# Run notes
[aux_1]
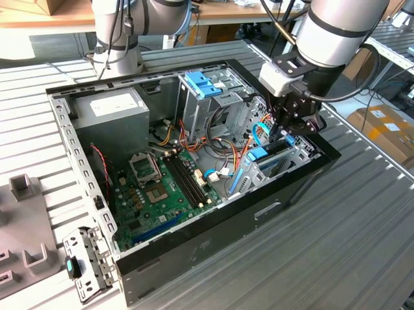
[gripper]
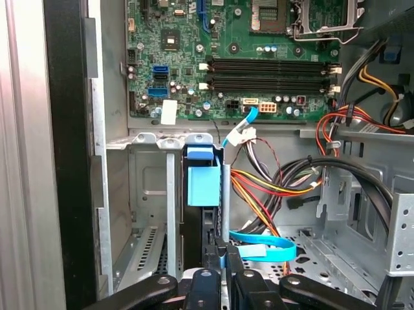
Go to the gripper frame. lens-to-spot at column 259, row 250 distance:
18.8cm
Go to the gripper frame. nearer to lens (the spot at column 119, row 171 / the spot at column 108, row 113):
The spot at column 108, row 113
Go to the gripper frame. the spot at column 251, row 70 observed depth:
28.8cm
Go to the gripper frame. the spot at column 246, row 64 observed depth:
28.8cm
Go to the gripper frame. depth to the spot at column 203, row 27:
27.2cm
